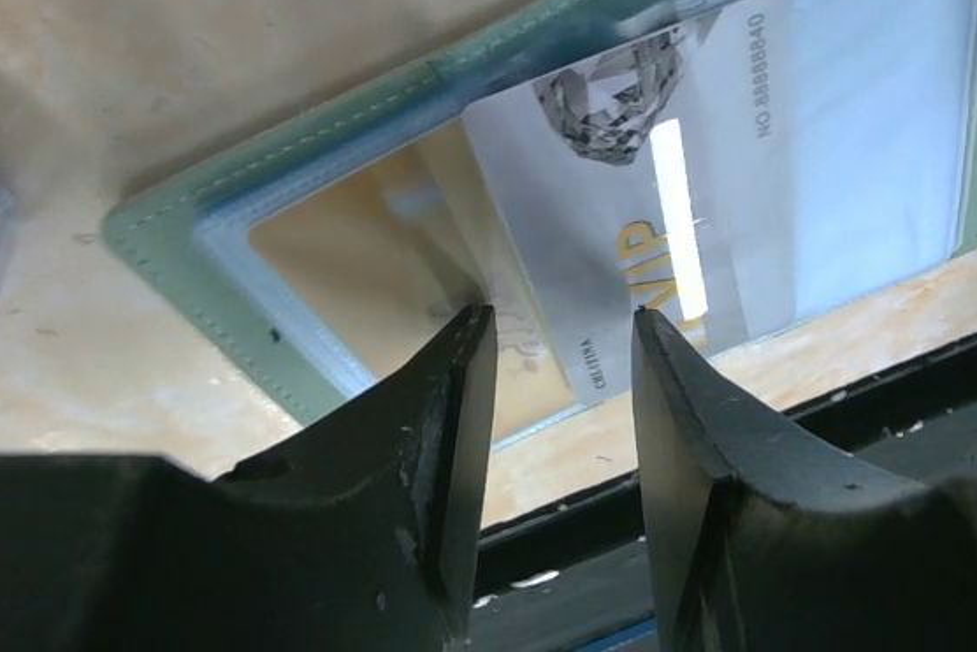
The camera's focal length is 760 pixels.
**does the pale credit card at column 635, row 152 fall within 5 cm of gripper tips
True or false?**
true

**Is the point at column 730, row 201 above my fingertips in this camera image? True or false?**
true

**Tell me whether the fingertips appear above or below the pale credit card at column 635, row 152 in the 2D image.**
below

